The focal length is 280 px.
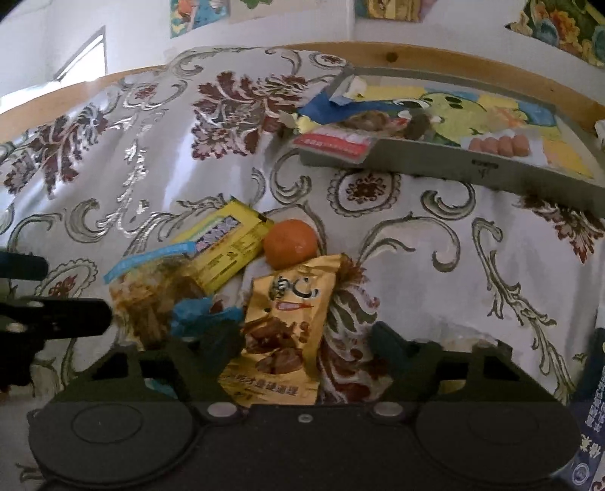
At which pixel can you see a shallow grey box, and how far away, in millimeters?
(434, 162), 199 millimeters

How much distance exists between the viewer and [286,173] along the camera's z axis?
255 millimetres

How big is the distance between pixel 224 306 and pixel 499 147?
0.820 feet

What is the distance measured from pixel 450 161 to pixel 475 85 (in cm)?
26.2

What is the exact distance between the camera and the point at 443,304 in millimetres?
154

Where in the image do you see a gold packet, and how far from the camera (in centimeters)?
[287, 321], 14.7 centimeters

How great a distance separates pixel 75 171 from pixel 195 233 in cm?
19.2

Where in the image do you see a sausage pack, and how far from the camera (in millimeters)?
(498, 145), 188 millimeters

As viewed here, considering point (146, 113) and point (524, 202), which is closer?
point (524, 202)

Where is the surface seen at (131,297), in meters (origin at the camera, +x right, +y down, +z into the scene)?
(-0.106, 0.023, 0.147)

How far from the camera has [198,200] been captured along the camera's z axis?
22.7 cm

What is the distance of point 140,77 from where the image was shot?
0.325m

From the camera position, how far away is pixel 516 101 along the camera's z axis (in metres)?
0.286

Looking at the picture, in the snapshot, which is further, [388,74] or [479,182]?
[388,74]

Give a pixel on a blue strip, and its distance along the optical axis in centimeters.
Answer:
(147, 257), 16.4 centimeters

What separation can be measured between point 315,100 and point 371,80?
6.47 inches

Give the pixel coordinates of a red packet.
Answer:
[333,145]

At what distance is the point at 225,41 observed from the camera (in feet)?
1.671

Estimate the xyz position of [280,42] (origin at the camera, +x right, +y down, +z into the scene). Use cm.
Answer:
(-5.5, -46.5, 46.6)

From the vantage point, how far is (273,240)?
18.9cm

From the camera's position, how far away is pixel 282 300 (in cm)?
15.5

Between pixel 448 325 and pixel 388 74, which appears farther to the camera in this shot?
pixel 388 74

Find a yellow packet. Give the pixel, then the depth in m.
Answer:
[226, 246], 0.192 m
